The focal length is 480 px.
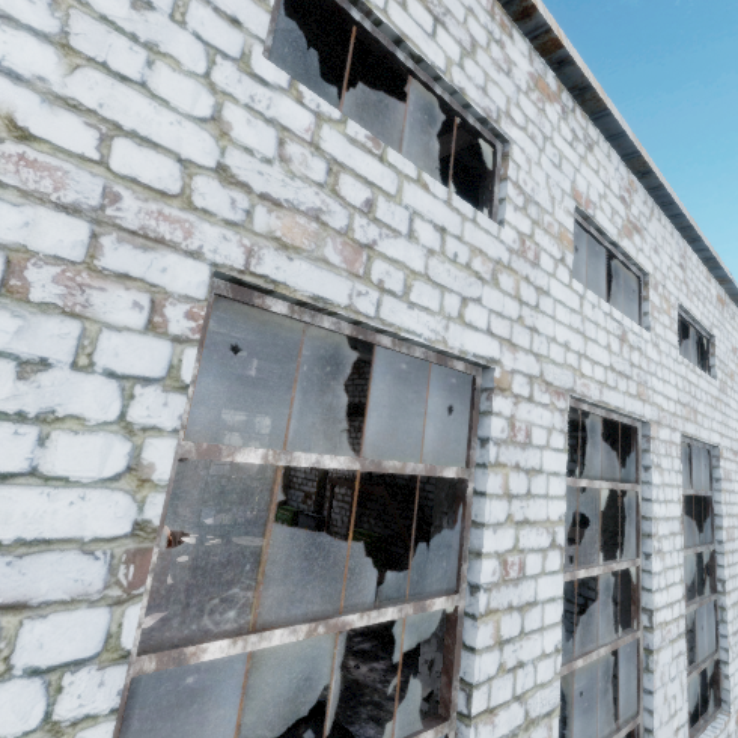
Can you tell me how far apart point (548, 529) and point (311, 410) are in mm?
18635

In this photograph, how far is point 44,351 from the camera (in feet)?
7.34

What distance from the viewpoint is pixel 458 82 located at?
4.43 m

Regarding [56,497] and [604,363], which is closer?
[56,497]

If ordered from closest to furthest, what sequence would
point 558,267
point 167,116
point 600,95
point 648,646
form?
point 167,116
point 558,267
point 600,95
point 648,646

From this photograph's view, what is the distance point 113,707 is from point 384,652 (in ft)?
45.0

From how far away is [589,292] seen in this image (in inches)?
247

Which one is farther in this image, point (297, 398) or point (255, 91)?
point (297, 398)

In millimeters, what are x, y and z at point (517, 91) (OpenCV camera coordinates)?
(1709, -3199, 5191)

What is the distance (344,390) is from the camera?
2190cm

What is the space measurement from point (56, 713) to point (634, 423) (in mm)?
7671

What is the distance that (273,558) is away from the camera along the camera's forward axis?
22374 millimetres

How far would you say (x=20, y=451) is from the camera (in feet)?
7.18

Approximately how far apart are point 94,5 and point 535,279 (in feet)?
14.7

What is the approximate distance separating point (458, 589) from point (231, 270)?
3.40 metres

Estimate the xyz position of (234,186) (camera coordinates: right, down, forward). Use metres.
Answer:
(-0.81, -1.11, 2.85)

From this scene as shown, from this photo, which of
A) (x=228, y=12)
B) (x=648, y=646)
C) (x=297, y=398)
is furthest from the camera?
(x=297, y=398)

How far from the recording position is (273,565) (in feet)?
73.1

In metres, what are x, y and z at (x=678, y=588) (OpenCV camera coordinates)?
(5.13, 3.57, 8.08)

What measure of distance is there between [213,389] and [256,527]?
278 inches

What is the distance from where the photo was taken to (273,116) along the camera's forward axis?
304 cm

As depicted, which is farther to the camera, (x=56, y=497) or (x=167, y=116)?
(x=167, y=116)

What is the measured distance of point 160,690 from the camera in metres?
9.47
